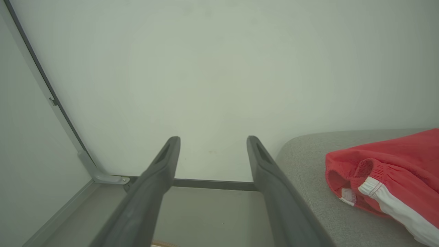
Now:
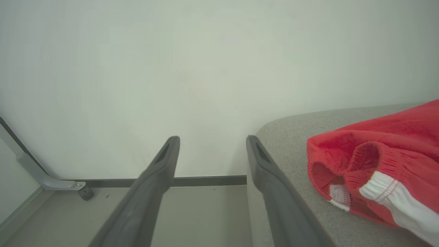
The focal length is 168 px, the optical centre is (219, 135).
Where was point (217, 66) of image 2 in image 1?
[253, 90]
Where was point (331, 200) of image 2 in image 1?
[341, 198]
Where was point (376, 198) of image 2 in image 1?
[368, 193]
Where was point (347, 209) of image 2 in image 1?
[353, 204]
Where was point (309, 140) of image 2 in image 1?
[327, 154]
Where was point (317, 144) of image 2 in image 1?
[333, 158]
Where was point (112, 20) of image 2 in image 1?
[174, 53]
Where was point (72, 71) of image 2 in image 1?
[136, 89]
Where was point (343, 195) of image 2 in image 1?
[351, 196]
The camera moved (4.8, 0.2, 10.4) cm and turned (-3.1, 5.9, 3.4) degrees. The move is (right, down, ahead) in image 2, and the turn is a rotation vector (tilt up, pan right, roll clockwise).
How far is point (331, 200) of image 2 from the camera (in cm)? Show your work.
In image 1: (341, 198)
Lens distortion: small
Without the rotation = (341, 198) rotated by (3.1, -5.9, -3.4) degrees = (318, 178)
Disparity in y = 178 - 200 = -22 px
Pixels from centre = 178 - 135 = 43 px
Depth = (focal length * move down - pixels from centre * move ahead) / disparity = (168 * 0.2 - 43 * 10.4) / (-22) = (33.6 - 447.2) / (-22) = -413.6 / (-22) = 18.8 cm
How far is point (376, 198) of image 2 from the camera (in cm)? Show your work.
In image 1: (368, 193)
Lens distortion: too large to triangulate
Depth by eye: about 13.6 cm
